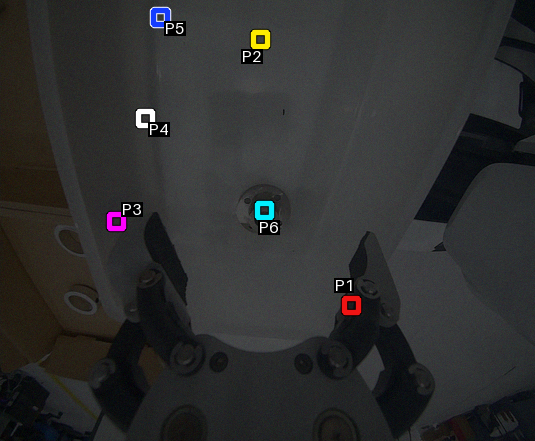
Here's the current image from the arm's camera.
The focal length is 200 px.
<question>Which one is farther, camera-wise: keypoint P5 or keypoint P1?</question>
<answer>keypoint P5</answer>
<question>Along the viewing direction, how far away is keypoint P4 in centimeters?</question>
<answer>16.8</answer>
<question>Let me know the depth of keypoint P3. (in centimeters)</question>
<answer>14.5</answer>
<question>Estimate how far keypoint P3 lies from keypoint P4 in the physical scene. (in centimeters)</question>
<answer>9.3</answer>
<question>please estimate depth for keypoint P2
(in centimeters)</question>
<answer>14.4</answer>
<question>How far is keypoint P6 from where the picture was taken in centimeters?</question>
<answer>18.9</answer>
